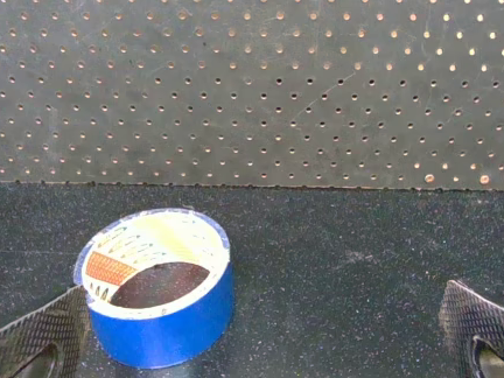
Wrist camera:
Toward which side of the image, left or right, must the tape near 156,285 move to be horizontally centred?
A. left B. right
B
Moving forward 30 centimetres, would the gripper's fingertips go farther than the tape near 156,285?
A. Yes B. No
A
